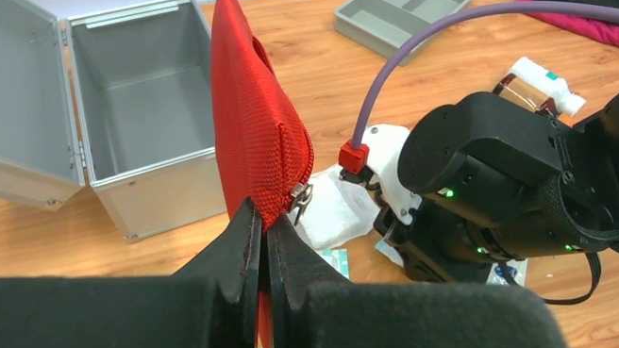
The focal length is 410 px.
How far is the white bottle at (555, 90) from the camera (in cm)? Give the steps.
Actual size: about 10.0 cm
Opposite edges: (517, 60), (579, 109)
Size in the image = sqrt((579 - 517)^2 + (109 - 60)^2) = 79 px
Distance from the camera = focal length * actual size / size in the image = 410 * 10.0 / 79 = 51.9 cm
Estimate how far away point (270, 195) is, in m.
0.119
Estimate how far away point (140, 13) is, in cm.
50.3
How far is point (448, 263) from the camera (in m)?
0.313
